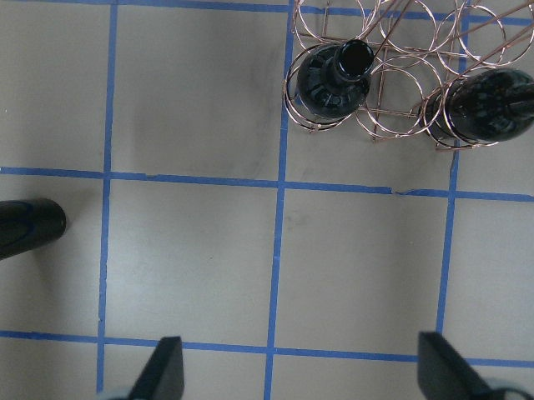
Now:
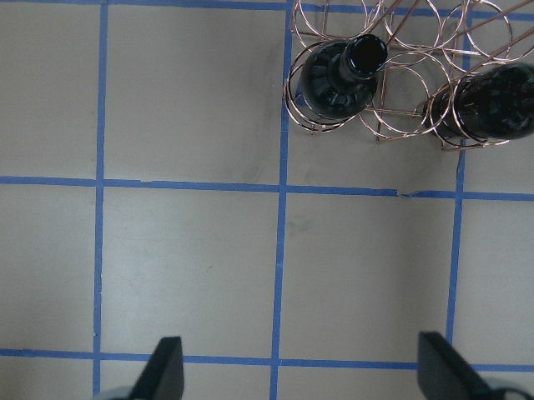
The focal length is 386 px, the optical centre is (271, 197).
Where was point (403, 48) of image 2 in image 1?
[397, 52]
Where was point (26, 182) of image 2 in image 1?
[37, 173]
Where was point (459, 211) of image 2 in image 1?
[451, 209]
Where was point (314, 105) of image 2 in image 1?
[310, 105]
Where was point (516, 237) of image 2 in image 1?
[506, 235]
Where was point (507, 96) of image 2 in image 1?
[494, 99]
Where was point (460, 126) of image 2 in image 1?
[451, 128]
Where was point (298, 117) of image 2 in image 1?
[296, 116]
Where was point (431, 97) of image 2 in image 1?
[425, 99]
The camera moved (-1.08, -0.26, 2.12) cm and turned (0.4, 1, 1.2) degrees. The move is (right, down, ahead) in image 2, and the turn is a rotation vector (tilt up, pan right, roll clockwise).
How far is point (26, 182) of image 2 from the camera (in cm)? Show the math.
In image 1: (37, 173)
Lens distortion: small
Corrected for the turn = (37, 173) rotated by (-0.4, -1, -1.2) degrees = (27, 180)
Shift in y = 180 - 182 = -2 px, too small to triangulate
Estimated depth ~ 51.3 cm
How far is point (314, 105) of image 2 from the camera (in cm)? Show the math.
In image 1: (310, 105)
Lens distortion: small
Corrected for the turn = (310, 105) rotated by (-0.4, -1, -1.2) degrees = (301, 107)
Shift in x = 301 - 314 = -13 px
Pixels from centre = 301 - 271 = 30 px
Depth = (focal length * move right - pixels from centre * move ahead) / shift = (386 * (-1.08) - 30 * 2.12) / (-13) = (-416.88 - 63.6) / (-13) = -480.48 / (-13) = 37.0 cm
